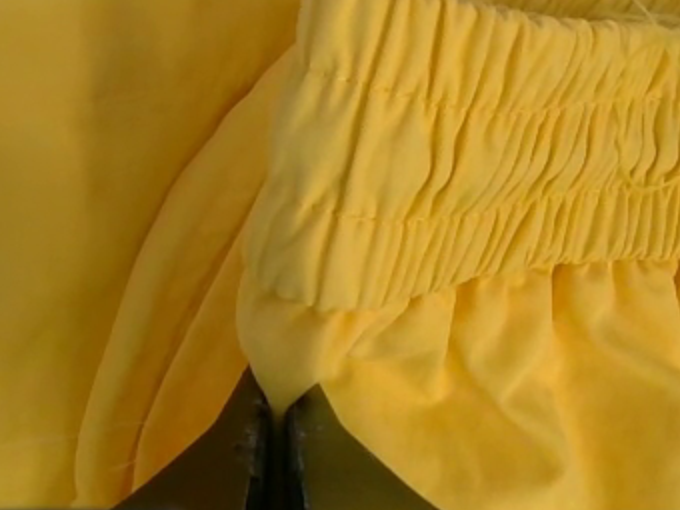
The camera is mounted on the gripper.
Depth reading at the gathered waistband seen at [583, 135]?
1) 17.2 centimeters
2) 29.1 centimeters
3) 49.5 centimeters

1

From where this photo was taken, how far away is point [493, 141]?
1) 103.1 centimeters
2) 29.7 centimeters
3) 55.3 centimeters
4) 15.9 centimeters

4

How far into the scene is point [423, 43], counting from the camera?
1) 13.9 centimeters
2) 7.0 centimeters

1

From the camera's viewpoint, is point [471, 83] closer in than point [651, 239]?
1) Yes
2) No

1

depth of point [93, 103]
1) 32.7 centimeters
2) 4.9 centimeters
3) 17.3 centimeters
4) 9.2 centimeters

3

